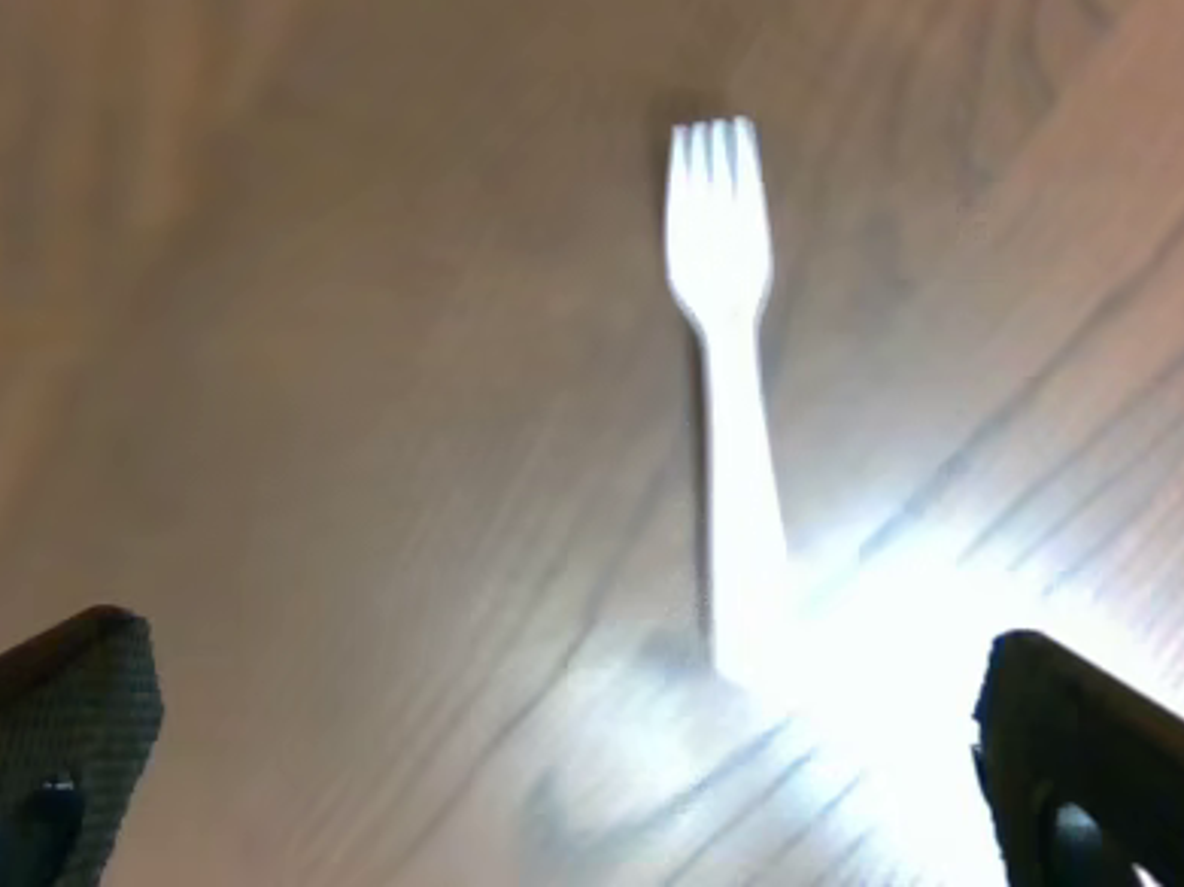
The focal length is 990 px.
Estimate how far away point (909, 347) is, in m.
0.278
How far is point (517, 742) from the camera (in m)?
0.301
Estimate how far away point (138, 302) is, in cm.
27.5
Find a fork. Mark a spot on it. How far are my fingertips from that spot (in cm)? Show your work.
Where the fingertips would meet: at (556, 697), depth: about 9.5 cm
Fork: at (721, 223), depth: about 26.9 cm
Forward = object depth - fingertip depth = 26.9 - 9.5 = 17.4 cm
Right of the fingertips: about 4.4 cm
Down from the fingertips: about -6.6 cm
Total distance = sqrt(forward^2 + right^2 + down^2) = sqrt(17.4^2 + 4.4^2 + (-6.6)^2) = 19.1 cm
